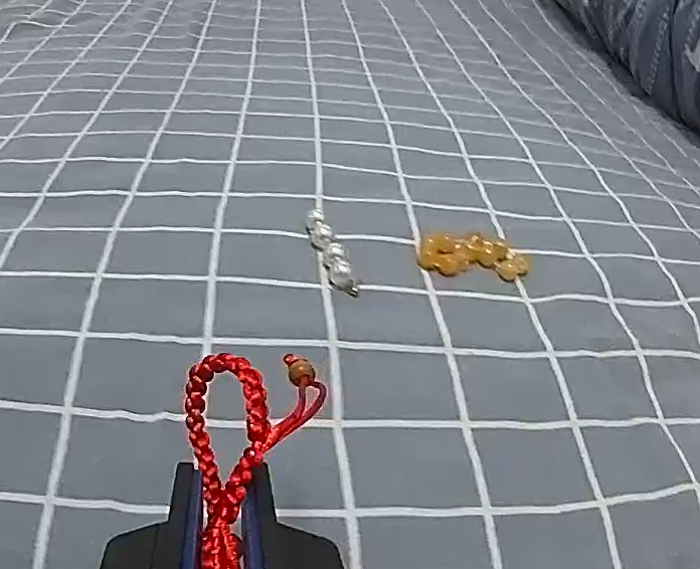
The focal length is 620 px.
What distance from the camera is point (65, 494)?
0.567 feet

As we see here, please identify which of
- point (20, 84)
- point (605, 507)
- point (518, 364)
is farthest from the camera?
point (20, 84)

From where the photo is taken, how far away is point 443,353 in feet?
0.827

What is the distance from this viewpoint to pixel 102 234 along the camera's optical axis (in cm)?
27.5

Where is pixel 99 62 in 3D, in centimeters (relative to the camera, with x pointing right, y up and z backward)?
(-20.0, 18.9, -46.2)

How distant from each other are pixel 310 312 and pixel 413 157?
16.9cm

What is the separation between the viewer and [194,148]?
0.354 meters

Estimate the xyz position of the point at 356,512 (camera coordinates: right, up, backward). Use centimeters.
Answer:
(0.4, -7.3, -19.1)

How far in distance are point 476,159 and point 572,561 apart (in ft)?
0.891

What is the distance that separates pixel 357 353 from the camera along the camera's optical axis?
24.3cm

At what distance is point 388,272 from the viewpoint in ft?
0.941

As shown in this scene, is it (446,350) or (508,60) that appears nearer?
(446,350)

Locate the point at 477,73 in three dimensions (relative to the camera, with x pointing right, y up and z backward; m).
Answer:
(0.125, 0.197, -0.553)

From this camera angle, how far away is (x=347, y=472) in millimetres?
202

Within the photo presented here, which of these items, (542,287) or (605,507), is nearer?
(605,507)

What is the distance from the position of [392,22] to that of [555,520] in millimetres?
572

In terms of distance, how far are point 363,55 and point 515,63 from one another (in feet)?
0.561

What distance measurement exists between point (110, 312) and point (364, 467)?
119 mm

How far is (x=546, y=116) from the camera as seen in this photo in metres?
0.495

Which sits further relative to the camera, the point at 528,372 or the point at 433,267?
the point at 433,267

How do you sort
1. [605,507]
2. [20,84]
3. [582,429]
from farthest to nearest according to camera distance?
[20,84] → [582,429] → [605,507]

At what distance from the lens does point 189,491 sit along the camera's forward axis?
102 mm

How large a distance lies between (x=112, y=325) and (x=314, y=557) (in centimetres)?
17.4
